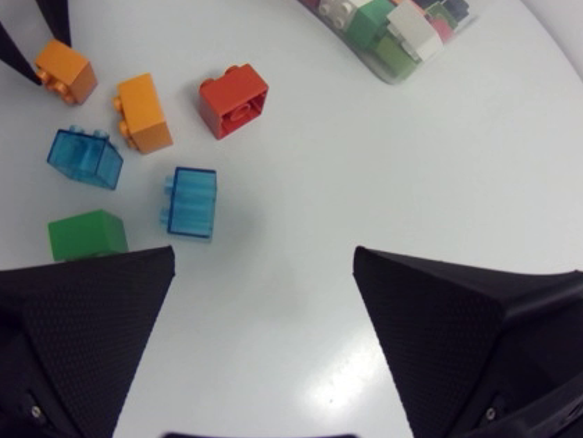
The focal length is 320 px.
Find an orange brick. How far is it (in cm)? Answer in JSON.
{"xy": [65, 73], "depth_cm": 14.4}
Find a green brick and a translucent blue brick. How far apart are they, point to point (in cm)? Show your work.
Green brick: at (88, 235), depth ~ 12.5 cm
Translucent blue brick: at (192, 187), depth ~ 14.0 cm
Difference across the image ~ 5.2 cm
Depth difference = 14.0 - 12.5 = 1.5 cm
Total distance = sqrt(difference across the image**2 + depth difference**2) = sqrt(5.2**2 + 1.5**2) = 5.4 cm
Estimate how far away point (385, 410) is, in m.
0.15
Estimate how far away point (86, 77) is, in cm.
15.8
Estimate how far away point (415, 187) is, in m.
0.19
